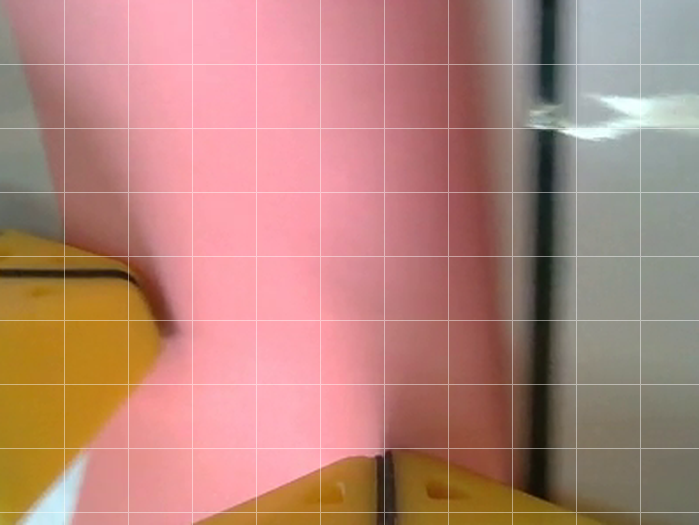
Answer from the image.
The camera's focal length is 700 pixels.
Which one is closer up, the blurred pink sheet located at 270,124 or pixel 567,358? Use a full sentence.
The blurred pink sheet located at 270,124 and pixel 567,358 differ in depth, and the closer of them is pixel 567,358.
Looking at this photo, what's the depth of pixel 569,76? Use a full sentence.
The image puts pixel 569,76 at a depth of 6.7cm.
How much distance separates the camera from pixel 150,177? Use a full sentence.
In this image, the depth of pixel 150,177 is roughly 11.6cm.
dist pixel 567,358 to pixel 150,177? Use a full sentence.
Taking depth into account, pixel 567,358 and pixel 150,177 are 7.4cm apart.
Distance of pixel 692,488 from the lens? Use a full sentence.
Relative to the camera, pixel 692,488 sits at a depth of 6.9cm.
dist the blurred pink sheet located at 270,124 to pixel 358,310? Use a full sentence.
Measured point to point, the blurred pink sheet located at 270,124 and pixel 358,310 are 2.8cm apart.
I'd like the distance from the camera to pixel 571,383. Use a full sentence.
The distance between the lens and pixel 571,383 is 7.5cm.
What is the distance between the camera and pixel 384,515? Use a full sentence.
Pixel 384,515 appears at a camera distance of 7.7cm.
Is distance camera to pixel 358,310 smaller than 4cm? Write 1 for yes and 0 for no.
0
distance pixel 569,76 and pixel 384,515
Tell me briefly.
Straight-line distance, pixel 569,76 to pixel 384,515: 5.0cm.
